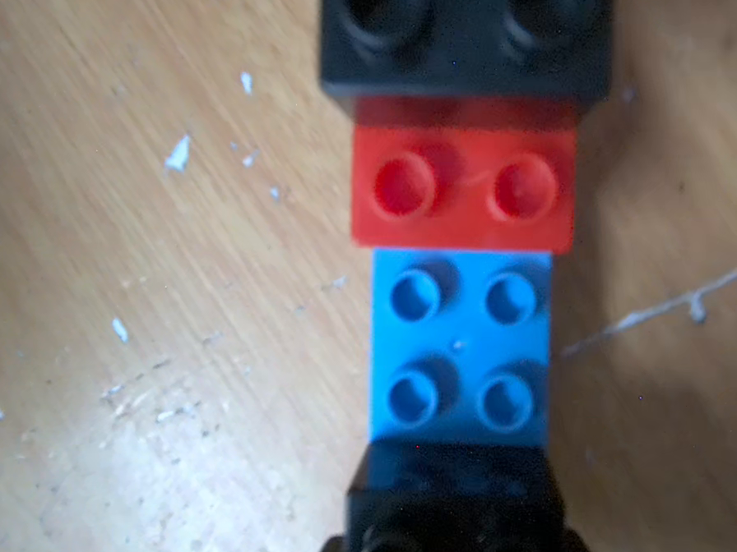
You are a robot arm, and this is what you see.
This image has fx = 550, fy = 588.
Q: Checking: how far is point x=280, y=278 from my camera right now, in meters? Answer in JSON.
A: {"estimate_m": 0.124}
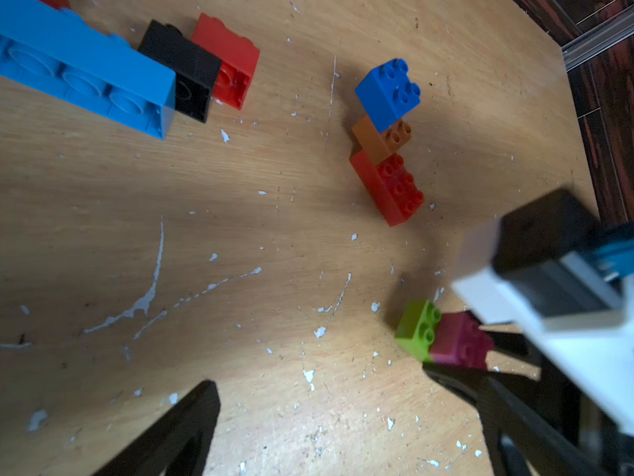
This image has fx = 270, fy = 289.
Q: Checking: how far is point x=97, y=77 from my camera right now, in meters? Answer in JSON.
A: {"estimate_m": 0.127}
